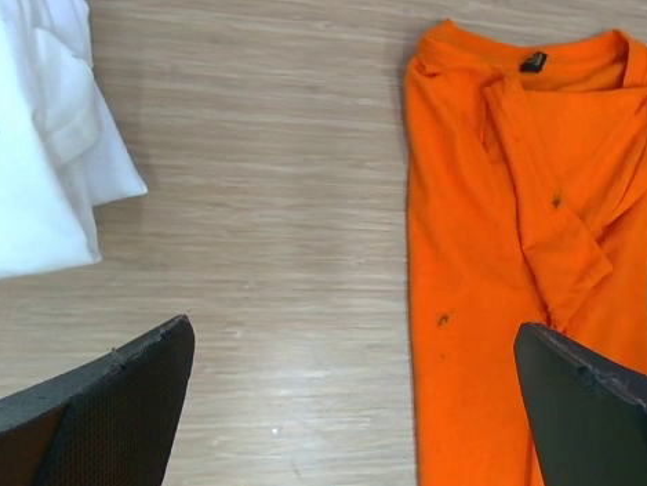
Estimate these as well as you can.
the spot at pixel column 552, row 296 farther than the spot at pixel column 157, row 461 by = 26.0 cm
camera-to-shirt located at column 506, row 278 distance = 39.0 cm
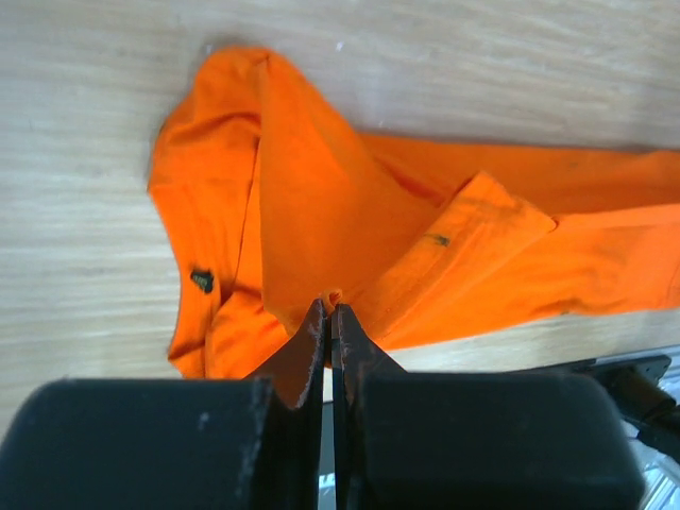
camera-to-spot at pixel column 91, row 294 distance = 28.3 cm
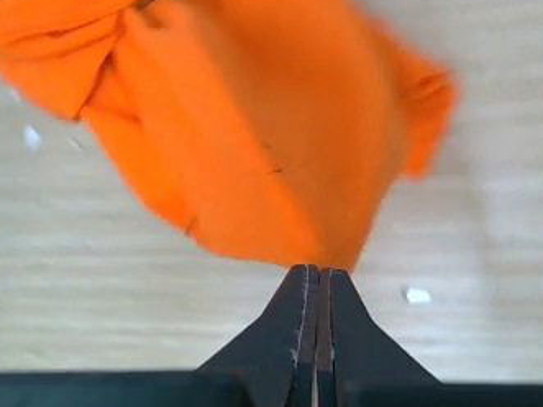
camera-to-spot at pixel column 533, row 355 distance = 39.0 cm
